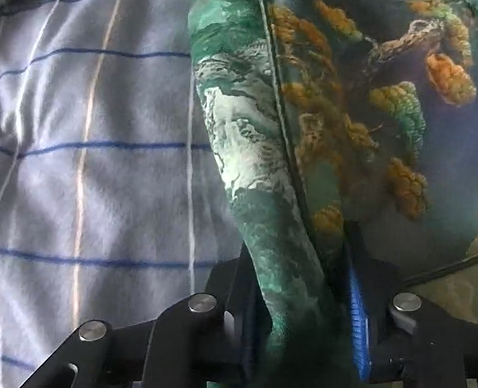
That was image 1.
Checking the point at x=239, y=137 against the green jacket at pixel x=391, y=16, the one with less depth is the point at x=239, y=137.
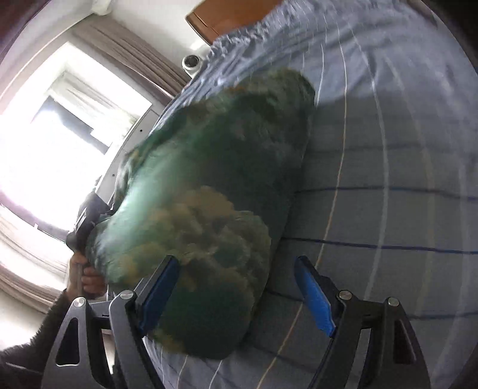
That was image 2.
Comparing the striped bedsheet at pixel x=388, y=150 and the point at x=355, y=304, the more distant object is the striped bedsheet at pixel x=388, y=150.
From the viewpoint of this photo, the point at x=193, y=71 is 1.68m away.
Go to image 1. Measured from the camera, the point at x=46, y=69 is 0.18m away.
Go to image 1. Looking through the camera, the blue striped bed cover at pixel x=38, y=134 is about 0.17m away.
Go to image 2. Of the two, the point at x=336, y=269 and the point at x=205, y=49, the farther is the point at x=205, y=49.
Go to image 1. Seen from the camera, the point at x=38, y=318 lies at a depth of 0.14m.
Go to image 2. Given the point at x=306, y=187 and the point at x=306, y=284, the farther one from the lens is the point at x=306, y=187.
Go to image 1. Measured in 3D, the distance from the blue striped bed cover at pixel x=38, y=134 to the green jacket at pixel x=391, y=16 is 0.19m.
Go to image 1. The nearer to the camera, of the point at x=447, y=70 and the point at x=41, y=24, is the point at x=447, y=70.
